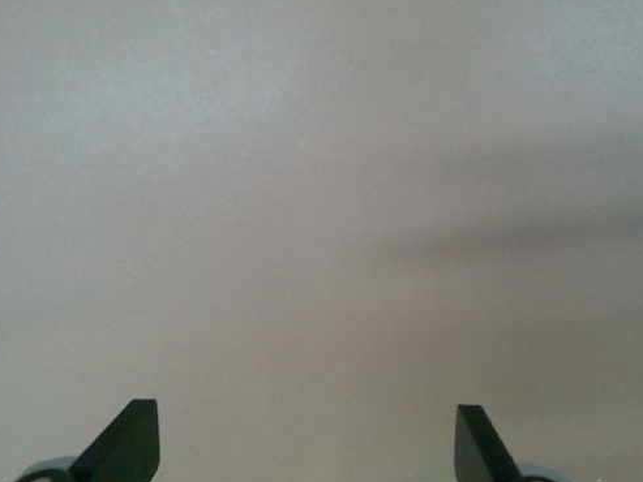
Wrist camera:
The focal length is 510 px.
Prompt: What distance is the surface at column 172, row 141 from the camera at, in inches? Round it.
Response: 23in

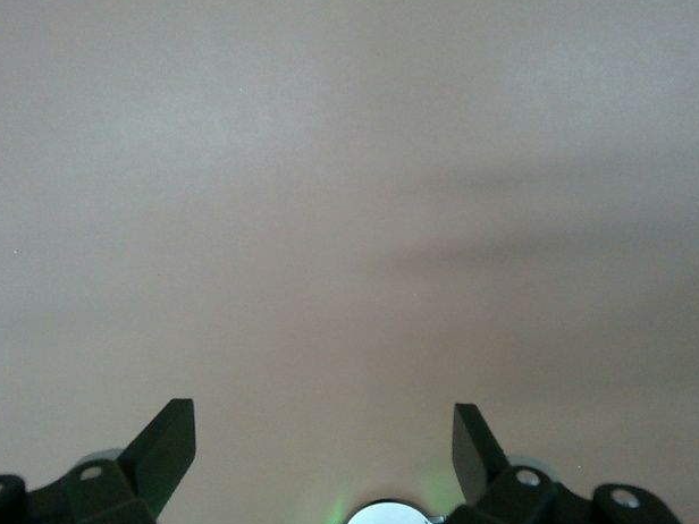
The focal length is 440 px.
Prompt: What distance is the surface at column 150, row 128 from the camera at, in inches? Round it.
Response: 22in

